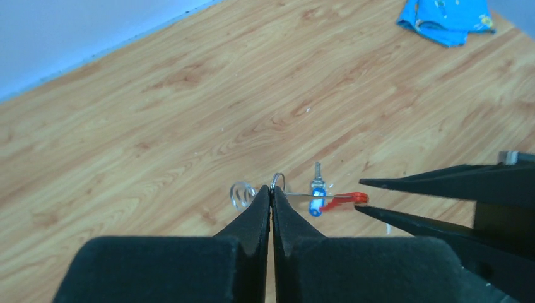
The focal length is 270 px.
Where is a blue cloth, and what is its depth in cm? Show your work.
Location: (443, 20)
Edges: (397, 23), (493, 23)
Apparent span = 493 - 397 = 96 px
Actual span ~ 20.6 cm
Depth = focal length * actual span / apparent span = 270 * 20.6 / 96 = 57.9 cm
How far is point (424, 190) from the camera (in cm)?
15.6
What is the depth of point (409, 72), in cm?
55.6
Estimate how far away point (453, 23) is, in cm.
59.2
